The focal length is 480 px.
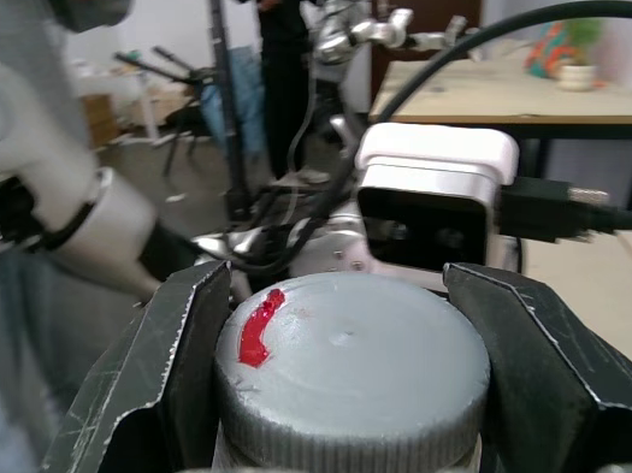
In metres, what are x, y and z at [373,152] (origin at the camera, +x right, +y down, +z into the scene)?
(0.018, -0.027, 0.150)

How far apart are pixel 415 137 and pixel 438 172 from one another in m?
0.015

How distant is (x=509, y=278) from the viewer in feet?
0.272

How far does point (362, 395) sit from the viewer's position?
0.231ft

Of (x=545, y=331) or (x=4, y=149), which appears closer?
(x=545, y=331)

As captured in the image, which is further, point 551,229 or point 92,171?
point 92,171

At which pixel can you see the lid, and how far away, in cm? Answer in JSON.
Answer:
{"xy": [348, 362], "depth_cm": 7.6}

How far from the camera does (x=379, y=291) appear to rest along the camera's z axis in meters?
0.097

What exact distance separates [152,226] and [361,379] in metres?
0.252

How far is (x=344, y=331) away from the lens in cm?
8.2

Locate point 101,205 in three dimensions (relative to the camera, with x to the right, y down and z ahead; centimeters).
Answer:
(-12.4, -1.8, 26.8)

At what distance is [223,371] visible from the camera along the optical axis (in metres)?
0.075

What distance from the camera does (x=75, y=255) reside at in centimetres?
27.0

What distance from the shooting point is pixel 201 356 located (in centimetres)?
7.2

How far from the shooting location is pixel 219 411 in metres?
0.076

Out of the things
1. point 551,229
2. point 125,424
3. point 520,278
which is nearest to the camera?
point 125,424
